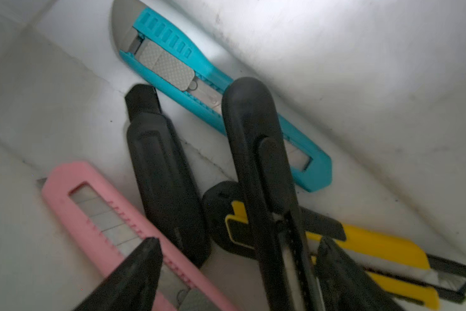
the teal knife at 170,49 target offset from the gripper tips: 4.2 cm to the left, 7.1 cm up, 7.4 cm forward.
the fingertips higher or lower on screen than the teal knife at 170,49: Lower.
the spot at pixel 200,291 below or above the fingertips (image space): Below.
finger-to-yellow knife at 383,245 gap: 8.8 cm.
